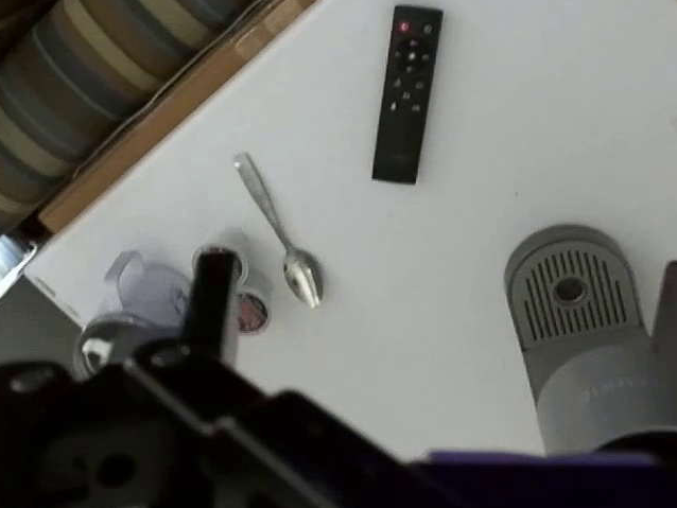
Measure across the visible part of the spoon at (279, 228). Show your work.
Physical size ≈ 16.5 cm
Edge pixels: (242, 153), (318, 305)
Apparent size = √((318 - 242)² + (305 - 153)²) = 170 px
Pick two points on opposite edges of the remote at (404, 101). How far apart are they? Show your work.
Physical size ≈ 15.1 cm
Edge pixels: (393, 181), (419, 8)
Apparent size = √((419 - 393)² + (181 - 8)²) = 175 px
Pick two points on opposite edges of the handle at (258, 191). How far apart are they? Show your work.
Physical size ≈ 10.5 cm
Edge pixels: (238, 154), (289, 249)
Apparent size = √((289 - 238)² + (249 - 154)²) = 108 px
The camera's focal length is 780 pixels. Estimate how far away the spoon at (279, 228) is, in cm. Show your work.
Depth = focal length · physical size / apparent size = 780 · 16.5 / 170 = 75.7 cm
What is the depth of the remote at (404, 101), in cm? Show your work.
Depth = focal length · physical size / apparent size = 780 · 15.1 / 175 = 67.3 cm
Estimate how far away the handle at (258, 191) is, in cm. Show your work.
Depth = focal length · physical size / apparent size = 780 · 10.5 / 108 = 75.8 cm
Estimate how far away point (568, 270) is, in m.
0.659
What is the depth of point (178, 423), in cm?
10.2
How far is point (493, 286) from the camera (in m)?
0.736
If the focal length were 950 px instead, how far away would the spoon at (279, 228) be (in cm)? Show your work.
Depth = focal length · physical size / apparent size = 950 · 16.5 / 170 = 92.2 cm
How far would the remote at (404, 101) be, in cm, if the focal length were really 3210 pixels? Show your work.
Depth = focal length · physical size / apparent size = 3210 · 15.1 / 175 = 277.0 cm
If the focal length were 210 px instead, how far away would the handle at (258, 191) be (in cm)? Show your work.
Depth = focal length · physical size / apparent size = 210 · 10.5 / 108 = 20.4 cm
